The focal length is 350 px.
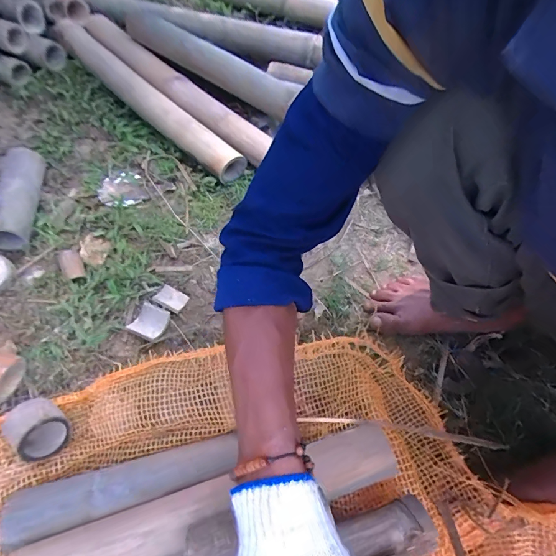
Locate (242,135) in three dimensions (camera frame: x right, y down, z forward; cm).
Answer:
(-7.5, -30.3, 75.5)

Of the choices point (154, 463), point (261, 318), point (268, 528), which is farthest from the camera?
point (154, 463)

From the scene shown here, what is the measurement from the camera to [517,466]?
0.458 m

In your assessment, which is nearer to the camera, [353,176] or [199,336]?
[353,176]

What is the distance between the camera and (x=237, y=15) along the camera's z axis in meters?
0.942

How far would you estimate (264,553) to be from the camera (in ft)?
0.711

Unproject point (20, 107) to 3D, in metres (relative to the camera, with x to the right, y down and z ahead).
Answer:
(-0.585, -0.387, 0.807)

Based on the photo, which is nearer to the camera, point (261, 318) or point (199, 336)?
point (261, 318)

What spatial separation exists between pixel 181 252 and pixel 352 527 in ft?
1.528

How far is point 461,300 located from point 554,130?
0.898ft

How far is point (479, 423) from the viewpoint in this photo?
490mm

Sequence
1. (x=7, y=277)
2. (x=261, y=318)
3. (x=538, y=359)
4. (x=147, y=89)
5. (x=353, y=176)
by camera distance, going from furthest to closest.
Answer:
(x=147, y=89)
(x=7, y=277)
(x=538, y=359)
(x=261, y=318)
(x=353, y=176)

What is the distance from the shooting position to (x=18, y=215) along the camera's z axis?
23.57 inches

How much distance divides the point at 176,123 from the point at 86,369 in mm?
512

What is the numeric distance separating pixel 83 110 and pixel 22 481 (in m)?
0.740

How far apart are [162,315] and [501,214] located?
458mm

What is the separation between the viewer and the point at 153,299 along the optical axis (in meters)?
0.560

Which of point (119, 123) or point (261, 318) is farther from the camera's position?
point (119, 123)

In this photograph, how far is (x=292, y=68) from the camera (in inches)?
32.63

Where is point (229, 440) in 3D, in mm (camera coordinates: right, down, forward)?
(-59, 197, 430)

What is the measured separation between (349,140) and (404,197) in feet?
0.248

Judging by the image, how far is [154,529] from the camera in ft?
1.140

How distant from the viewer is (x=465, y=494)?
0.412 meters
